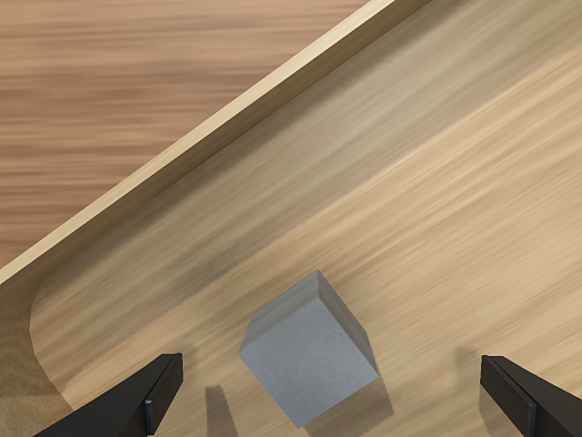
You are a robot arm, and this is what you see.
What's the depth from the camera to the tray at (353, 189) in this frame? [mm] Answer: 148 mm
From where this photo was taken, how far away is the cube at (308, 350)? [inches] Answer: 4.9 in
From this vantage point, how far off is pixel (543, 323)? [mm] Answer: 152 mm
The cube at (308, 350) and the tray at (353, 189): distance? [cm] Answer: 5.8 cm
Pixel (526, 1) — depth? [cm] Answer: 13.5 cm
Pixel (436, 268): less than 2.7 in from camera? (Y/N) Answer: N
